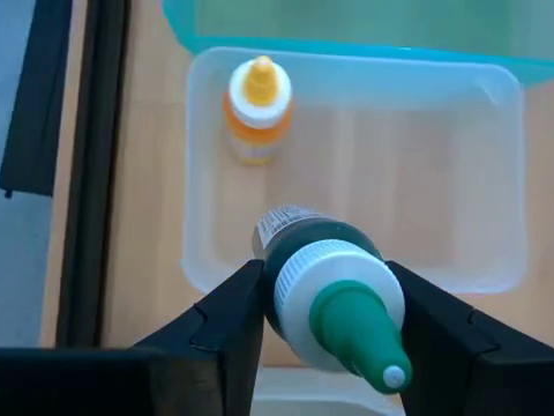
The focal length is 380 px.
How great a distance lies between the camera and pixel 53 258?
231 millimetres

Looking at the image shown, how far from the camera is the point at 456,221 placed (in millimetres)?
268

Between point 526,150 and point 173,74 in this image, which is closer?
point 173,74

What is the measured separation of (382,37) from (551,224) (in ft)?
0.620

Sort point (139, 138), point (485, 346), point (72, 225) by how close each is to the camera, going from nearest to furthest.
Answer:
point (485, 346)
point (72, 225)
point (139, 138)

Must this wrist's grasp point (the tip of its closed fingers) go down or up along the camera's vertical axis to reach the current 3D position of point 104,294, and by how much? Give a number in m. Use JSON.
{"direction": "down", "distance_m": 0.035}

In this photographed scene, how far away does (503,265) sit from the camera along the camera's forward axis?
0.270m

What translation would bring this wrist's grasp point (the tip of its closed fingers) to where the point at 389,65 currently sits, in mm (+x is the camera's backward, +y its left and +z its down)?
(-95, -49, -98)

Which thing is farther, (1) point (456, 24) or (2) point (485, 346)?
(1) point (456, 24)

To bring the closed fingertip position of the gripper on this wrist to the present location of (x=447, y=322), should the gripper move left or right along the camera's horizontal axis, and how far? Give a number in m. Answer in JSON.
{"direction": "right", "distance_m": 0.019}

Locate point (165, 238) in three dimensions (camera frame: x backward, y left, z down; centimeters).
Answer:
(-24.7, 7.3, 2.0)

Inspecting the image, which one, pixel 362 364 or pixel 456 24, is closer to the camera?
pixel 362 364

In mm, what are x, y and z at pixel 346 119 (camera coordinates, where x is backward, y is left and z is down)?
(-263, -49, -62)

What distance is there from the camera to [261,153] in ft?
0.716

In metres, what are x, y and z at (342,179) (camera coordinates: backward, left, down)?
(-0.261, -0.046, -0.020)

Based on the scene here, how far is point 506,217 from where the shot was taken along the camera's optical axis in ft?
0.893

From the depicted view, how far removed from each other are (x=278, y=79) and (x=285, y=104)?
0.039 feet

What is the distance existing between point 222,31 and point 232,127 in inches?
4.45

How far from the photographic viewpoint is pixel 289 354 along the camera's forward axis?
25.1cm

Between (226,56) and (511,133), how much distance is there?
8.67 inches

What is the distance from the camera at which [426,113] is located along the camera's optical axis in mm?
270

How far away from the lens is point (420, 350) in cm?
7.5

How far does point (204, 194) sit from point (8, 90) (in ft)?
3.606

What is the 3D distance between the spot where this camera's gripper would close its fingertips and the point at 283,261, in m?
0.022

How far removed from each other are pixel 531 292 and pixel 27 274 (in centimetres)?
114.2

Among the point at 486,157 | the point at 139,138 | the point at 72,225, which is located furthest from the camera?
the point at 486,157

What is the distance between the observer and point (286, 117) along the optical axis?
0.586ft
